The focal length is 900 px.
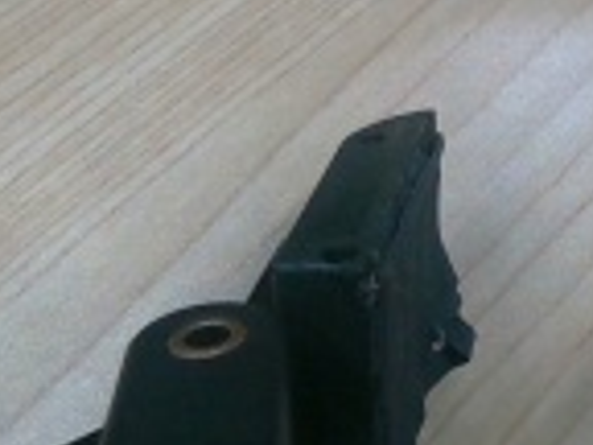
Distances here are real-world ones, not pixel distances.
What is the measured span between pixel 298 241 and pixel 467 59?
0.188 feet

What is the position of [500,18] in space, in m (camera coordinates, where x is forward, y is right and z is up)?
(0.122, 0.028, 0.029)

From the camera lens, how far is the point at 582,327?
0.338ft

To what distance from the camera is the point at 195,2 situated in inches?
5.26

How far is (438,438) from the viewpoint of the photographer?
0.10 m

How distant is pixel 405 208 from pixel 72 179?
61mm

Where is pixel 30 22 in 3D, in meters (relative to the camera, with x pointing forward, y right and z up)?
(0.138, -0.036, 0.029)

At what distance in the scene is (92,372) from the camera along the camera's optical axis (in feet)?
0.38

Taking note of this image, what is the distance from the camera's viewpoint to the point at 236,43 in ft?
0.42

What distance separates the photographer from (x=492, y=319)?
106mm

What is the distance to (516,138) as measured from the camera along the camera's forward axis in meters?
0.11

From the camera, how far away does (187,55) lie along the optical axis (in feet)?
0.43

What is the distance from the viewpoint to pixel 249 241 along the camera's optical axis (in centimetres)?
11.7

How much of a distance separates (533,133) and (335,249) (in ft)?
0.17

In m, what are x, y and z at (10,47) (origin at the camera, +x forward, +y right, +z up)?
(0.137, -0.038, 0.025)

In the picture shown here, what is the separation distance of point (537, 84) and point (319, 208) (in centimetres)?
5.2

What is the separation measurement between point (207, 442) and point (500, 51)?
77mm
